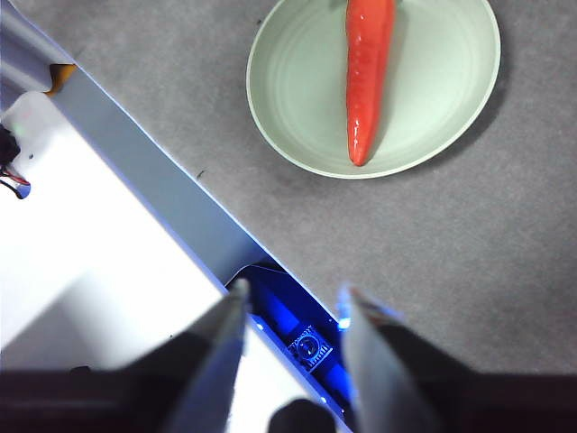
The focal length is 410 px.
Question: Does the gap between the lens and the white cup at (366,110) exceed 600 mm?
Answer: I'd need a view that shows the white cup, and this one doesn't.

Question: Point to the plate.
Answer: (424,98)

